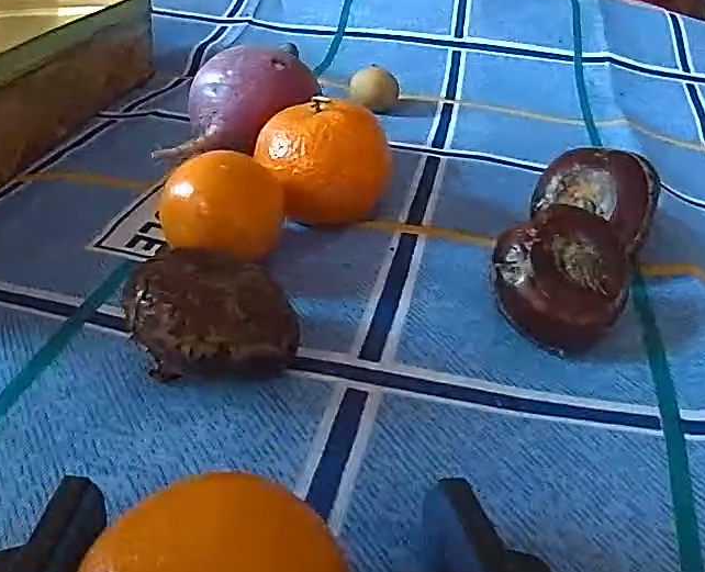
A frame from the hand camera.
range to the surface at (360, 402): 153 millimeters
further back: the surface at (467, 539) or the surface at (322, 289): The surface at (322, 289)
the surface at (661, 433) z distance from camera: 149 millimeters
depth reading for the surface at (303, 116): 214 millimeters
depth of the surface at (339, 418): 148 millimeters
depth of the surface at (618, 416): 154 millimeters
